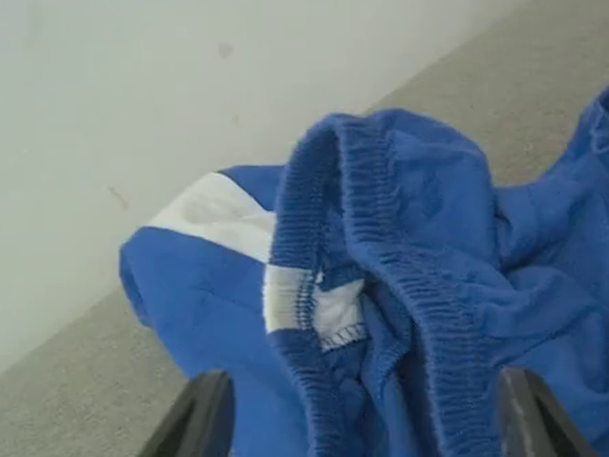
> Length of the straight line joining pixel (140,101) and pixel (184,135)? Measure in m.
Best guess: 0.037 m.
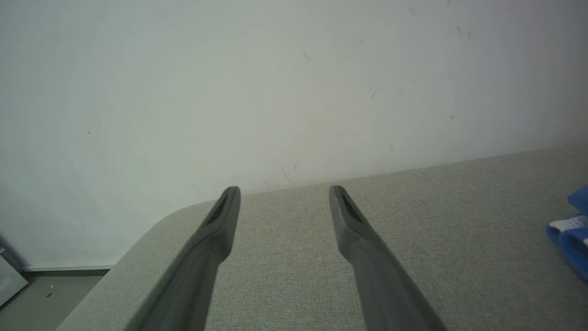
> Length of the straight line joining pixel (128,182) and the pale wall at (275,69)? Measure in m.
Best guess: 0.492 m.
